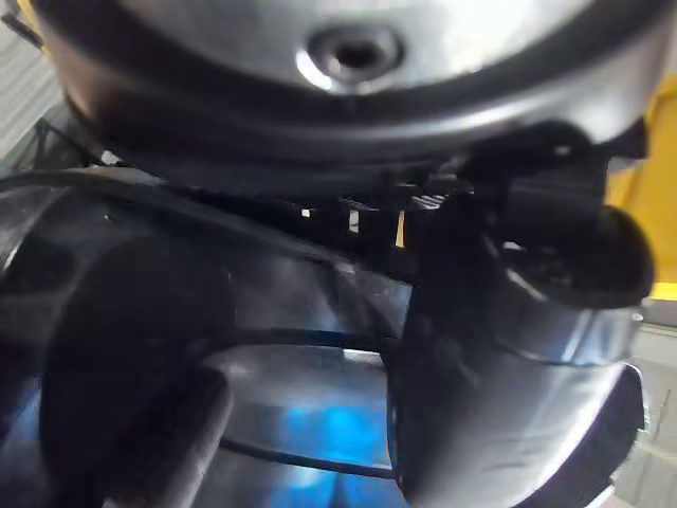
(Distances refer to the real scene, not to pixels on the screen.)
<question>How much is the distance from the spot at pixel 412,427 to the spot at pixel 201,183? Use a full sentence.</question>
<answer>The distance separating the spot at pixel 412,427 and the spot at pixel 201,183 is roughly 6.7 cm.</answer>
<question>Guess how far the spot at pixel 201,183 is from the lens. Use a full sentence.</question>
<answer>The spot at pixel 201,183 sits 6.1 cm from the camera.</answer>
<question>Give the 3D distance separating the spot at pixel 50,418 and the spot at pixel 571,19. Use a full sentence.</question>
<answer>Measured point to point, the spot at pixel 50,418 and the spot at pixel 571,19 are 14.2 cm apart.</answer>
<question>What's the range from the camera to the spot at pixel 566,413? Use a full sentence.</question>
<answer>From the lens, the spot at pixel 566,413 is about 5.3 cm away.</answer>
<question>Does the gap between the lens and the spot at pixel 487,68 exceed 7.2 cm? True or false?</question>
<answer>False.</answer>
